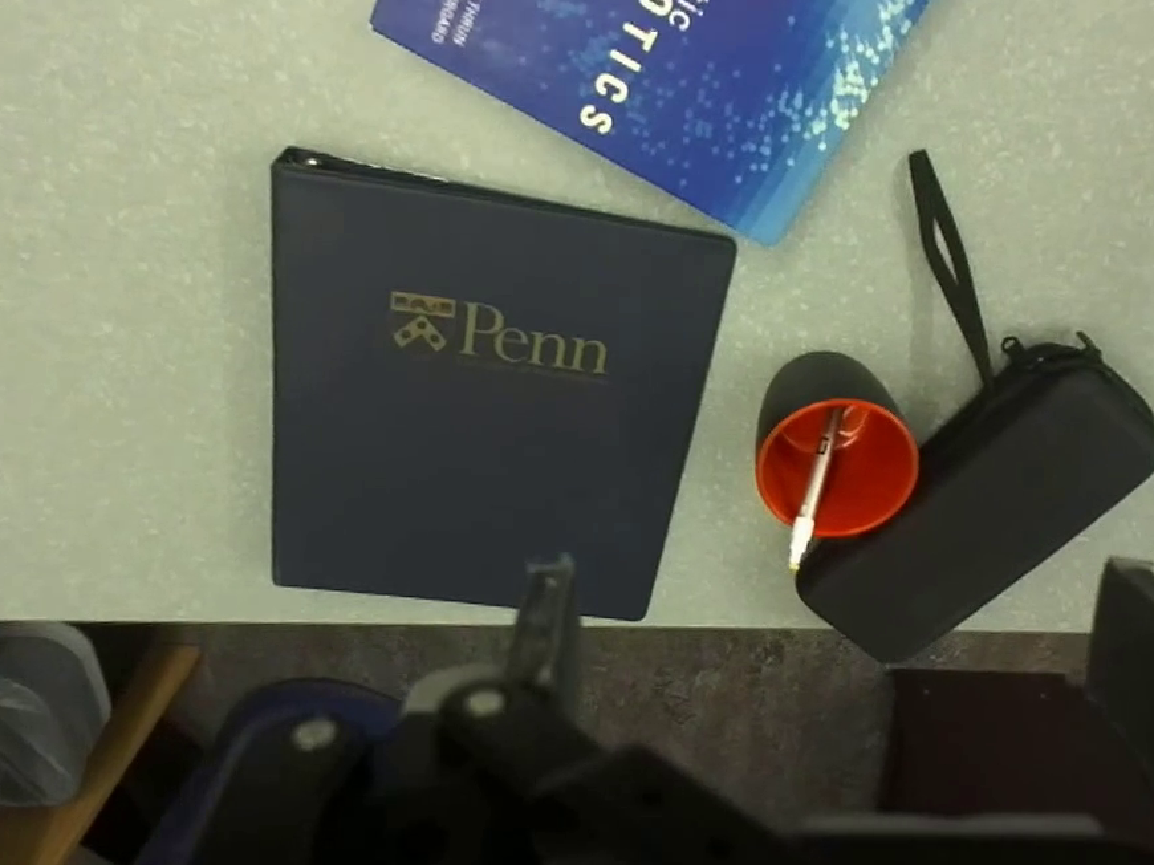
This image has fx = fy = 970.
need width of the dark binder at (x=496, y=320)
Roughly 25.8 centimeters.
